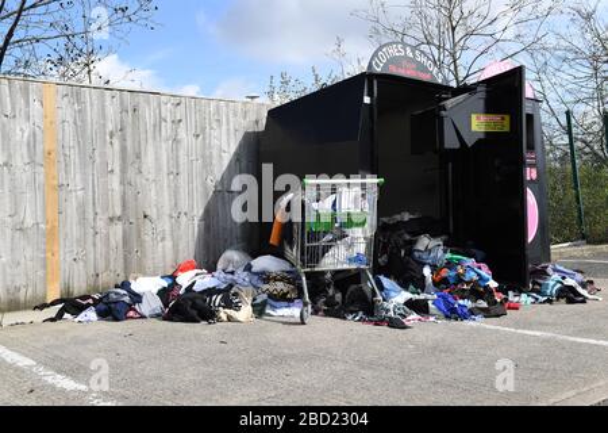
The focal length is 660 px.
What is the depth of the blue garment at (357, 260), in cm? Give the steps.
Edges: (347, 259), (367, 259)
Real size: about 21.8 cm
Apparent size = 367 - 347 = 20 px
Distance from the camera = focal length * real size / apparent size = 660 * 21.8 / 20 = 719.4 cm
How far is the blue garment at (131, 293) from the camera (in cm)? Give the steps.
Edges: (122, 281), (140, 303)
Real size: about 32.3 cm
Apparent size = sqrt((140 - 122)^2 + (303 - 281)^2) = 28 px
Distance from the camera = focal length * real size / apparent size = 660 * 32.3 / 28 = 761.4 cm
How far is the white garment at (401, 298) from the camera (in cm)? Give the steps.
Edges: (392, 302), (411, 292)
Real size: about 23.2 cm
Apparent size = sqrt((411 - 392)^2 + (302 - 292)^2) = 21 px
Distance from the camera = focal length * real size / apparent size = 660 * 23.2 / 21 = 729.1 cm
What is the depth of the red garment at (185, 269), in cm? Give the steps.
Edges: (172, 274), (197, 264)
Real size: about 34.6 cm
Apparent size = sqrt((197 - 172)^2 + (274 - 264)^2) = 27 px
Distance from the camera = focal length * real size / apparent size = 660 * 34.6 / 27 = 845.8 cm
